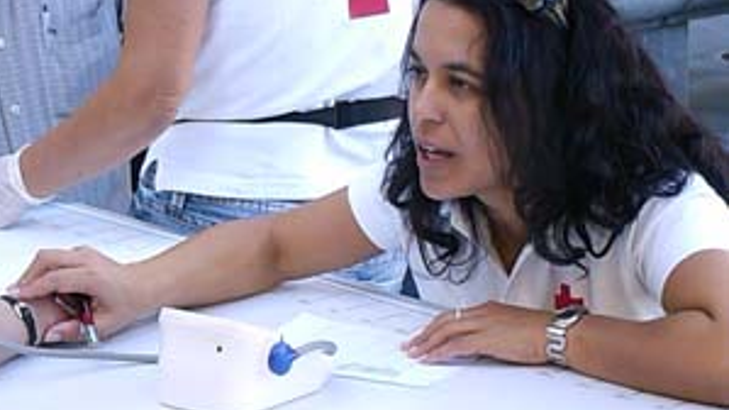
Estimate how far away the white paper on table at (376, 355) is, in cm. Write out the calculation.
Endpoints: (282, 337), (452, 370)
True size ≈ 18.3 cm
Size in pixels = √((452 − 282)² + (370 − 337)²) = 173 px
Focal length ≈ 2050 px
Distance = focal length × true size ÷ size in pixels = 2050 × 18.3 ÷ 173 = 216.8 cm
